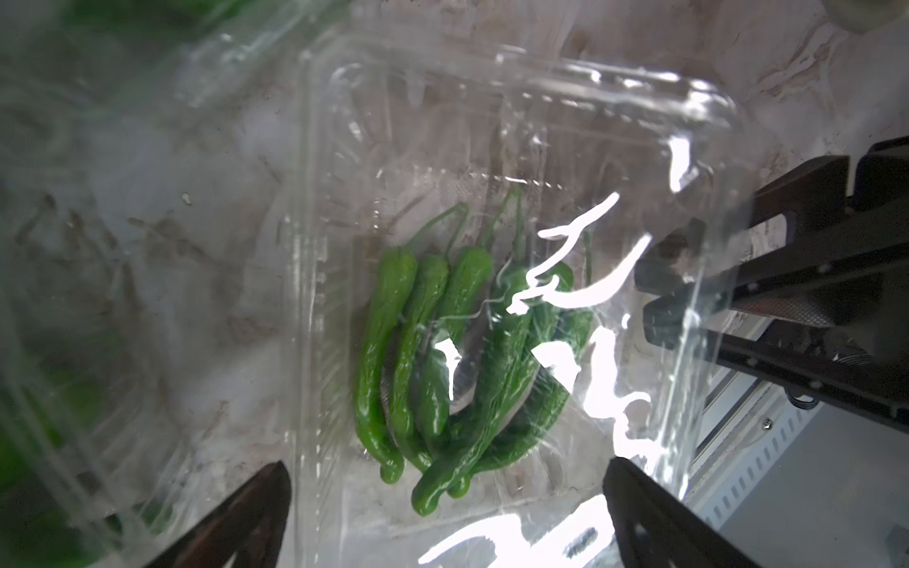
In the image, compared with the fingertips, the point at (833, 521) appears lower.
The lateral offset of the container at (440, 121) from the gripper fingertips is 0.4 centimeters left.
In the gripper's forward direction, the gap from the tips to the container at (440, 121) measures 9.8 centimeters.
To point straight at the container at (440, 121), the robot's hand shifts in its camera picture up.
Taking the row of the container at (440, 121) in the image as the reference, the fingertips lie below it.
